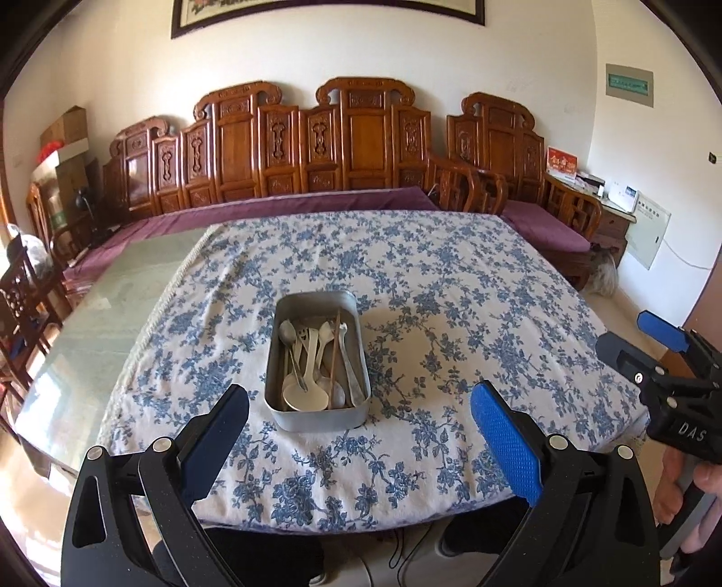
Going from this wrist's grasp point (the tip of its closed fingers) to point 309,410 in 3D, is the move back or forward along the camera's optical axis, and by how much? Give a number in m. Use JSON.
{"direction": "forward", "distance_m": 0.162}

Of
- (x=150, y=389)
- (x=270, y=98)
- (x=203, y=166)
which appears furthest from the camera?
(x=203, y=166)

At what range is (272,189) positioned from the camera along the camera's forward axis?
135.0 centimetres

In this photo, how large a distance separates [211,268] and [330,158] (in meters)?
1.007

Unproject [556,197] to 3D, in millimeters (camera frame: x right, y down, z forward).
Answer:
(1200, -674, 1295)

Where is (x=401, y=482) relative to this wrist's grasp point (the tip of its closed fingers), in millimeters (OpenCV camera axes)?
(46, 161, 136)

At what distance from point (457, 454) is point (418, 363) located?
150mm

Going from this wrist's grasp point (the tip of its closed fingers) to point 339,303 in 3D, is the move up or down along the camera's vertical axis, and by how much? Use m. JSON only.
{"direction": "up", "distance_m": 0.042}

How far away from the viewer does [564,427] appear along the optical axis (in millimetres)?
296

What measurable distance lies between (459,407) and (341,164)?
1349 millimetres

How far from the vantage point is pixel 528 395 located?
34.6cm

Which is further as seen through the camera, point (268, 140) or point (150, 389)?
point (268, 140)

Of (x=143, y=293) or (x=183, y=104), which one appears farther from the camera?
(x=183, y=104)

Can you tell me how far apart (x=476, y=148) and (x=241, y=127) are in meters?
1.326

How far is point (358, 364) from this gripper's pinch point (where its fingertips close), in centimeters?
27.0

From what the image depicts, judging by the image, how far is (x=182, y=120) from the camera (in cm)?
110.0

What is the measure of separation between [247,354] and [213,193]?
1.326 m

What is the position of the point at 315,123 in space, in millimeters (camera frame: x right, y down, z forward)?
(-236, -964, 1216)

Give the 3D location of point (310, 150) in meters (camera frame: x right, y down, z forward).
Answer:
(-0.262, -0.826, 1.277)

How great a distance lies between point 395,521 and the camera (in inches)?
9.20

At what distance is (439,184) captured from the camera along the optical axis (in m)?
1.244

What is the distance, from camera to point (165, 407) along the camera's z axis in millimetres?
313

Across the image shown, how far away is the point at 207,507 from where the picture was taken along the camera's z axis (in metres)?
0.222

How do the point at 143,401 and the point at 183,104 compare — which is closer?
the point at 143,401

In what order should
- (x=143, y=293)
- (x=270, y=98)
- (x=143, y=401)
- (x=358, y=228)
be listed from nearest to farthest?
(x=143, y=401) < (x=143, y=293) < (x=358, y=228) < (x=270, y=98)

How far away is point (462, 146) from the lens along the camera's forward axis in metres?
1.318

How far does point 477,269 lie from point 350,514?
55.6 centimetres
